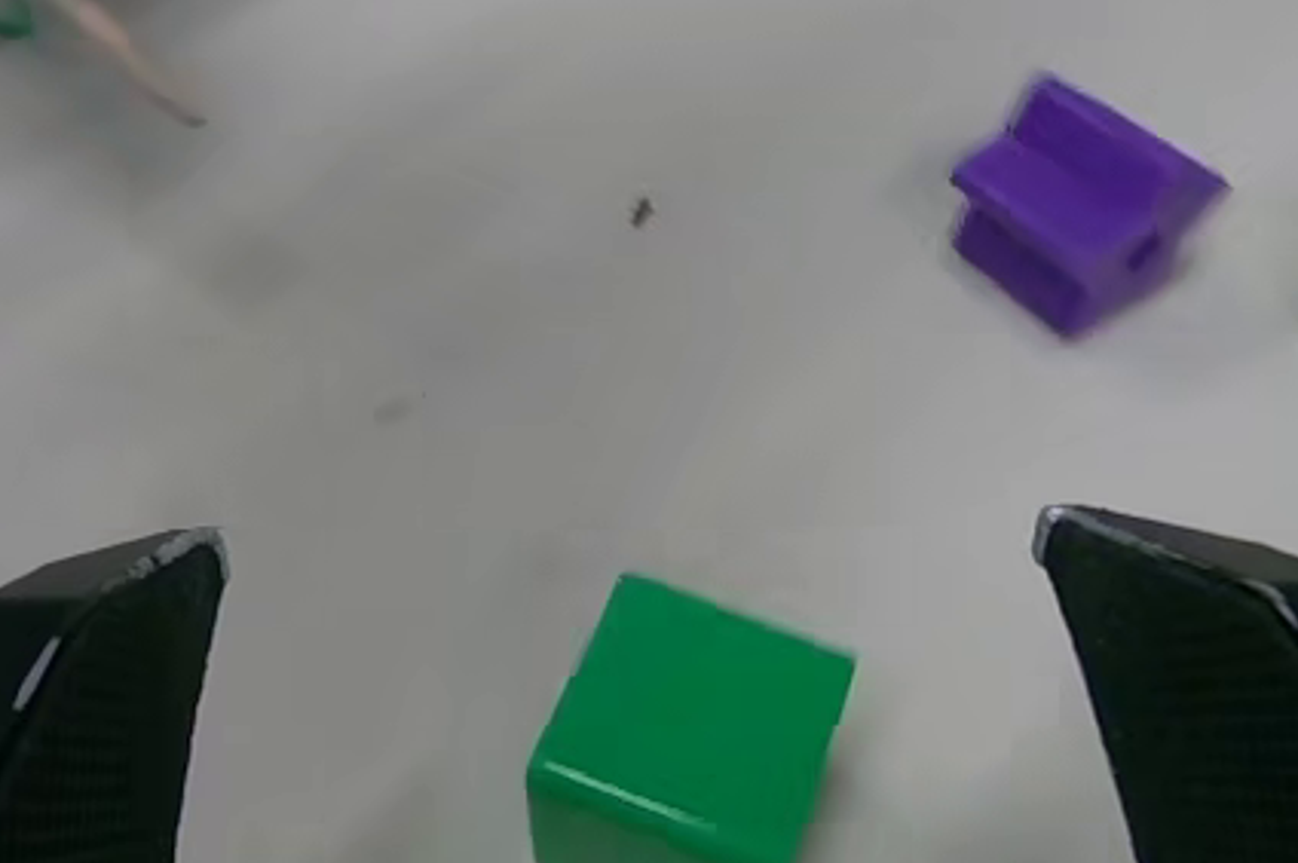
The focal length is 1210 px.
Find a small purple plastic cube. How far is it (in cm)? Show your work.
Position in the image: (1082, 212)
Opposite edges: (984, 150), (1167, 273)
Apparent size = sqrt((1167 - 984)^2 + (273 - 150)^2) = 220 px
Actual size: about 3.6 cm
Distance from the camera = focal length * actual size / apparent size = 1210 * 3.6 / 220 = 19.8 cm
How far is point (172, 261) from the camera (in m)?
0.22
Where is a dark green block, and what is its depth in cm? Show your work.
Position in the image: (681, 757)
Opposite edges: (556, 710), (814, 808)
Apparent size = sqrt((814 - 556)^2 + (808 - 710)^2) = 276 px
Actual size: about 2.9 cm
Distance from the camera = focal length * actual size / apparent size = 1210 * 2.9 / 276 = 12.7 cm
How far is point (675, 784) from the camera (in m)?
0.13
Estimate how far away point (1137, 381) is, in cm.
19.0
